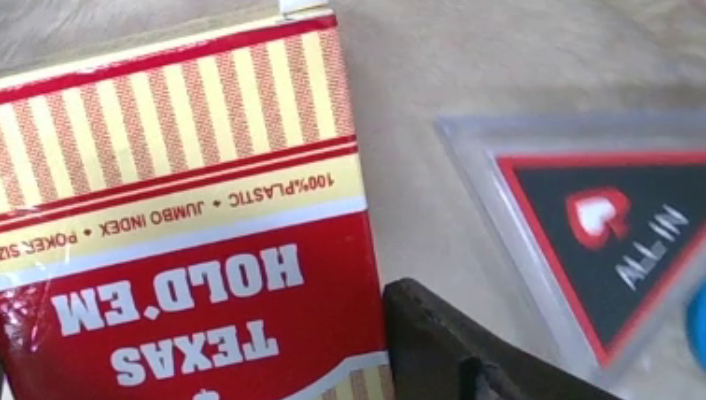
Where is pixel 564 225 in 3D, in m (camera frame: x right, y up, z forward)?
(0.040, -0.005, 0.166)

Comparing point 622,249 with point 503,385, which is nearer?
point 503,385

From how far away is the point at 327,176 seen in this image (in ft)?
0.416

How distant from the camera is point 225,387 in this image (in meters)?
0.133

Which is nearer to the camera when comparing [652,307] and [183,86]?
[183,86]

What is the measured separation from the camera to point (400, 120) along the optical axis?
16.3 cm

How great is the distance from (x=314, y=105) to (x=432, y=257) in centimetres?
6.1

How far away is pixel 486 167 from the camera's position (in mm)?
160

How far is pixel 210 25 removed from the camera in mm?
123

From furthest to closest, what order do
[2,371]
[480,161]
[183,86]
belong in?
[480,161] → [183,86] → [2,371]

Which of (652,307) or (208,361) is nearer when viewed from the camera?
(208,361)

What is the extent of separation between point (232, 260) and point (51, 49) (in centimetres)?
5.7

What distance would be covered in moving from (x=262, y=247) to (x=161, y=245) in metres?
0.016

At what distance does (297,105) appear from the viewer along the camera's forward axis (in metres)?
0.123

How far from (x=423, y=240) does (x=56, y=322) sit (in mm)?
79

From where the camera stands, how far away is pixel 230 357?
132mm

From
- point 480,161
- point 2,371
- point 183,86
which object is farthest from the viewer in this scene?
point 480,161

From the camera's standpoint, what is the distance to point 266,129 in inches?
4.83

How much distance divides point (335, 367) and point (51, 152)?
0.058 m

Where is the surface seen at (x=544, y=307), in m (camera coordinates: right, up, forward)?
(0.038, -0.022, 0.173)

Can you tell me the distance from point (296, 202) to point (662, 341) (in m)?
0.102

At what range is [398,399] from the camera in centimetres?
9.5

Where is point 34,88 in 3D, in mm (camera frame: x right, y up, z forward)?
(-47, 17, 115)
